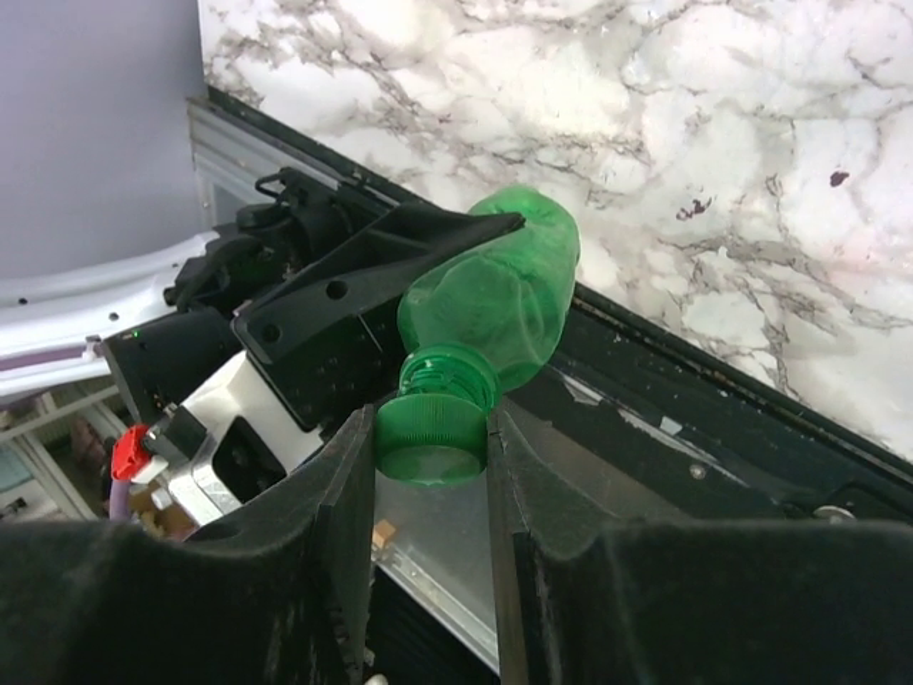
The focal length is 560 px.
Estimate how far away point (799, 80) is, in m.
0.311
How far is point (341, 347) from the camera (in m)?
0.251
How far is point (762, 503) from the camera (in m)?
0.427
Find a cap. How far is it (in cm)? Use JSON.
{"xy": [430, 434], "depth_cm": 13.0}
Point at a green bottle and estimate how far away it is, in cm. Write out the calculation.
Location: (482, 317)
Edges: (402, 298), (534, 376)
Size in the image = sqrt((534 - 402)^2 + (376 - 298)^2) = 153 px
Actual size ≈ 5.6 cm
Depth = focal length * actual size / size in the image = 560 * 5.6 / 153 = 20.5 cm
